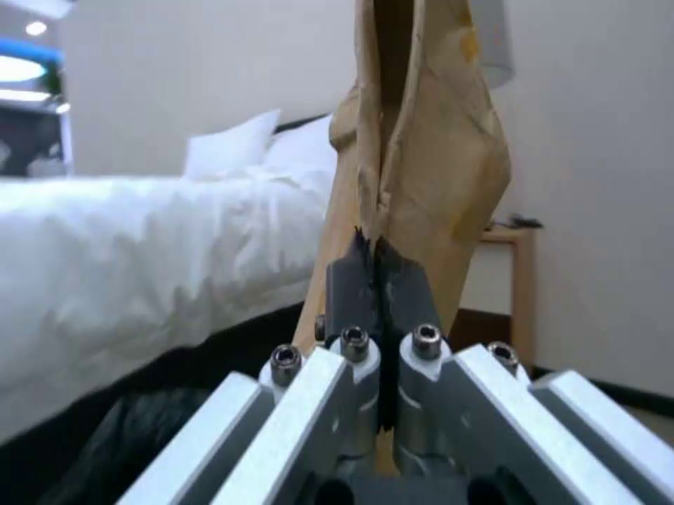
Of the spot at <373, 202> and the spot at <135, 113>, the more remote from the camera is the spot at <135, 113>.
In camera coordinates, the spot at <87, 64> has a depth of 2645 mm.
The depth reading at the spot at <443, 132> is 156 mm.
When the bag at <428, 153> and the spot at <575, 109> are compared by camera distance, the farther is the spot at <575, 109>.
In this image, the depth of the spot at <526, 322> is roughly 1030 mm.
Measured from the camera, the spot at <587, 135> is 1131 mm away.
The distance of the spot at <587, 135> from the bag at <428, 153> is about 1285 mm.
